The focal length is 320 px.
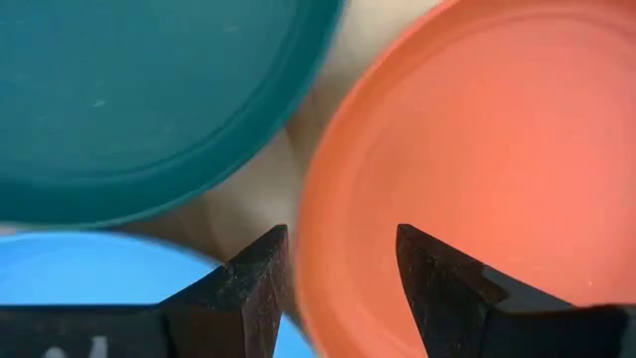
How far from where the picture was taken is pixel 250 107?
0.413 feet

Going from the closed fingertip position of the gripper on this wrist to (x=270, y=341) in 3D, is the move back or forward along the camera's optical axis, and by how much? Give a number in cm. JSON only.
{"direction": "back", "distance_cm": 2.9}

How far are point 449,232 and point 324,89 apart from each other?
86 mm

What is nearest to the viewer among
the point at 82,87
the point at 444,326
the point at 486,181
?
the point at 444,326

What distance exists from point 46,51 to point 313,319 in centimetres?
15.3

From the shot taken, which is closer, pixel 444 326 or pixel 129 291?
pixel 444 326

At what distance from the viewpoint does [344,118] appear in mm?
128

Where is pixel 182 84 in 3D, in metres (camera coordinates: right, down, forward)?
(-0.052, -0.038, 0.123)

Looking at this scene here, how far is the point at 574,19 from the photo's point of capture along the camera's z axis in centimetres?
12.4

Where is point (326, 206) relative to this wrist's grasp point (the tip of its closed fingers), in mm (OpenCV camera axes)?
(-6, -8, 30)

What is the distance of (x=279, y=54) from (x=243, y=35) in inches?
0.58

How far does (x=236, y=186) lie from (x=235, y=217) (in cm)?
1.4

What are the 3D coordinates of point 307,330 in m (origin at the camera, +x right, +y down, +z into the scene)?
(-0.004, 0.071, 0.153)

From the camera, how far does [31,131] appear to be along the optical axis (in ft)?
0.407

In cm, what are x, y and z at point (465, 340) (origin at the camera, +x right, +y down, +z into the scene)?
(3.2, 3.3, 6.7)

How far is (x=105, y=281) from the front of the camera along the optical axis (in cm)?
14.2

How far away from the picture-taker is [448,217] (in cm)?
14.6

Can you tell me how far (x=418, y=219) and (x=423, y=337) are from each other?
0.067 meters

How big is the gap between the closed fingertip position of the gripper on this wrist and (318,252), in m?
0.039

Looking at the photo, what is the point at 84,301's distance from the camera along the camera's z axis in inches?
5.71

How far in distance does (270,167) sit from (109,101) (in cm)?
6.7

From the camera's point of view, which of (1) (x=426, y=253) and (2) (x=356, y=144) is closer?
(1) (x=426, y=253)

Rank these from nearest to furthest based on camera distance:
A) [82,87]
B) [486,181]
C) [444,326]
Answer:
[444,326] → [82,87] → [486,181]

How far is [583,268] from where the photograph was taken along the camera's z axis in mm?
159

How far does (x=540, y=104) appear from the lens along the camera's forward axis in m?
0.135

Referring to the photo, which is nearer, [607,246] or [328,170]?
[328,170]

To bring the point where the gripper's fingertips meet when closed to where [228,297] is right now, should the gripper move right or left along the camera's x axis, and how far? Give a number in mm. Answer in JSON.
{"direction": "left", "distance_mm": 27}
